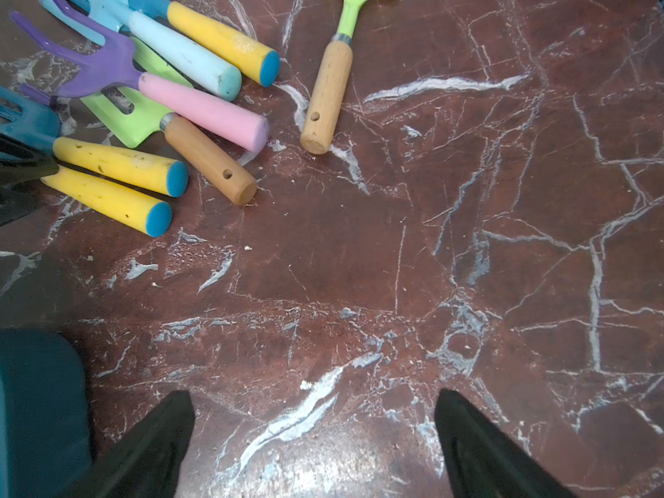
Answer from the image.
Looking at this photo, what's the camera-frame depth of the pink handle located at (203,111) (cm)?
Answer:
Around 20.1 centimeters.
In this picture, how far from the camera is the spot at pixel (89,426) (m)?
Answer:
Around 0.189 meters.
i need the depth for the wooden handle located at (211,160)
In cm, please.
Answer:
Somewhere near 19.5 centimeters.
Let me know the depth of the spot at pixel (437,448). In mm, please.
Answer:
About 193 millimeters from the camera.
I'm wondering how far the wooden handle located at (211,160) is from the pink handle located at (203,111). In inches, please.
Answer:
About 1.5 inches.
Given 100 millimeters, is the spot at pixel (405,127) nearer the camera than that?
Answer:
No.
